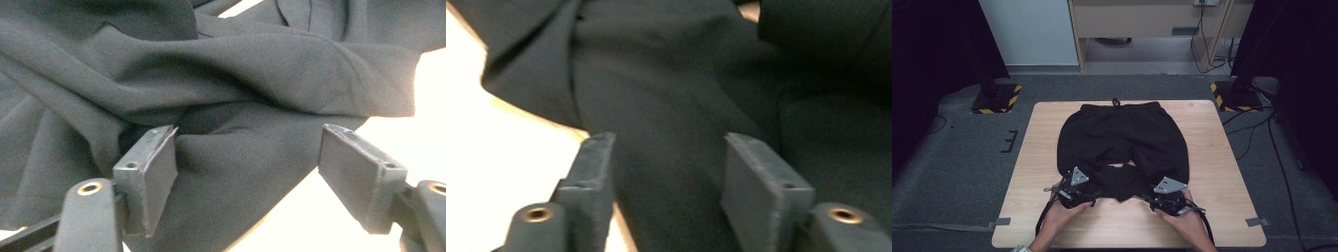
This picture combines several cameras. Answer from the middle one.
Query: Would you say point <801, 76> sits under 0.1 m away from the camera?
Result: No.
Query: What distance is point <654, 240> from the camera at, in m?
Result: 0.122
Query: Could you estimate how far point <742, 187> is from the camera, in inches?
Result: 3.5
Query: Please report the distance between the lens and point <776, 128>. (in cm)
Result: 17.0
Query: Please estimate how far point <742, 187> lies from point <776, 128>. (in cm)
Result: 8.8
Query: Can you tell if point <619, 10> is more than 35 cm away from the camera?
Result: No.
